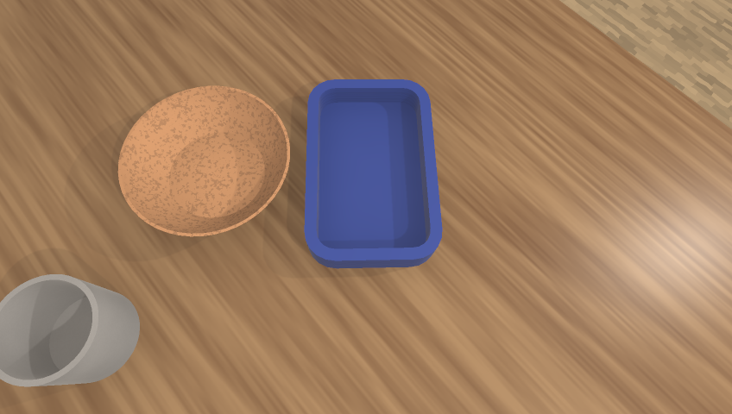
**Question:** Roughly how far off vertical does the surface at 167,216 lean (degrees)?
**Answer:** 39

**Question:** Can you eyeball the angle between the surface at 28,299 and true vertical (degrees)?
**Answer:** 0

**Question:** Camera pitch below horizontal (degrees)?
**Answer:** 69

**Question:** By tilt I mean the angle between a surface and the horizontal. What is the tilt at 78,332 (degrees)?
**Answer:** 0

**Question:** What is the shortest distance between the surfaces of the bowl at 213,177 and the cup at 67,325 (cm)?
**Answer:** 3.9

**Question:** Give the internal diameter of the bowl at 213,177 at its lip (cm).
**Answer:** 9.5

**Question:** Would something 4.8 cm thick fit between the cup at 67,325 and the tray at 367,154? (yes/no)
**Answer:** yes

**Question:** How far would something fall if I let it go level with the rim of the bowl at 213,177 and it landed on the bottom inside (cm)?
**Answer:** 2.4

